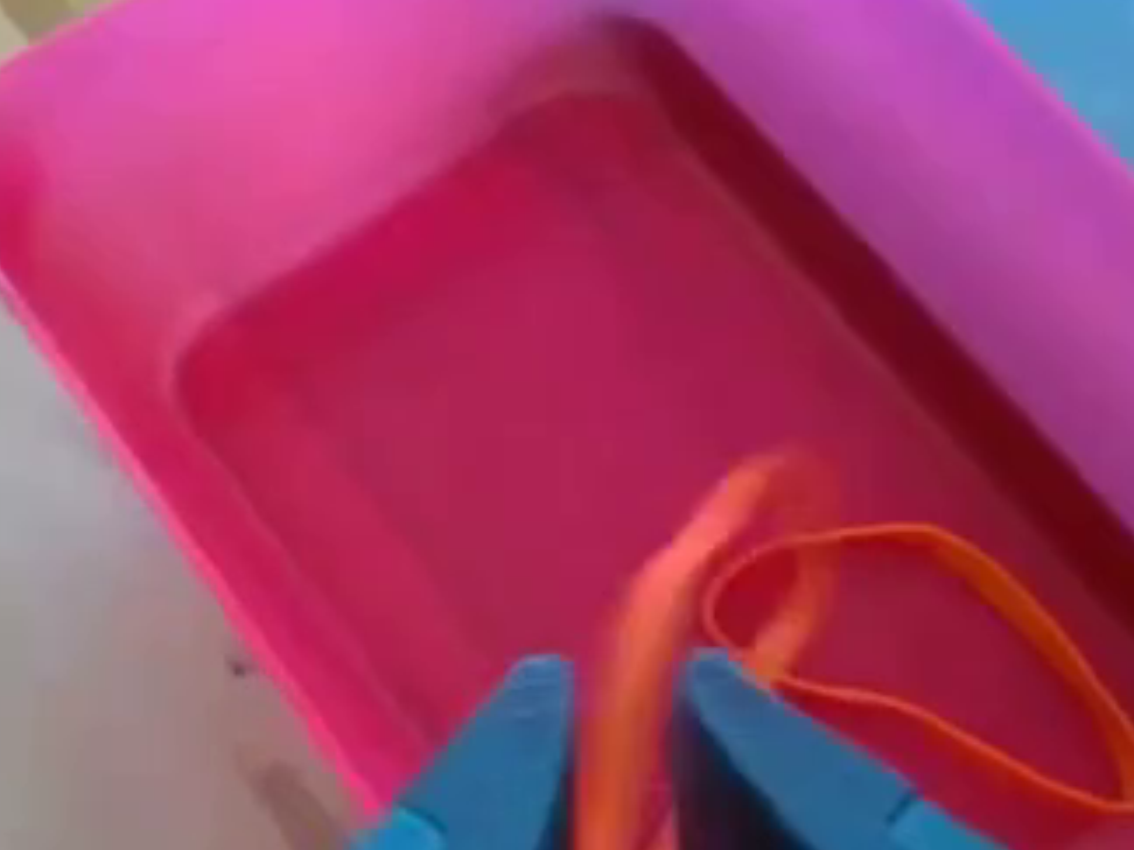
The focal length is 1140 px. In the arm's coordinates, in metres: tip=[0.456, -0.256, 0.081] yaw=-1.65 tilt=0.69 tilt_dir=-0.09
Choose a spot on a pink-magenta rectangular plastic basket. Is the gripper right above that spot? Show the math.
Pink-magenta rectangular plastic basket: at (260, 194)
Where the gripper would land: (586, 783)
Offset right in the image: about -0.056 m
Offset up in the image: about 0.094 m
Image right, in the arm's axes = (cos(yaw), sin(yaw)) = (cos(-1.65), sin(-1.65)) = (-0.079, -0.997)
Image up, in the arm's axes = (-sin(yaw), cos(yaw)) = (0.997, -0.079)
Move = offset right * image right + offset up * image up = -0.056 * (-0.079, -0.997) + 0.094 * (0.997, -0.079) = (0.098, 0.048) m
Target = tip + move = (0.456, -0.256) + (0.098, 0.048) = (0.554, -0.208) m
Length of the move = sqrt(0.098^2 + 0.048^2) = 0.109 m
Lined up (within 0.02 m)? 0.109 >= 0.02, so no
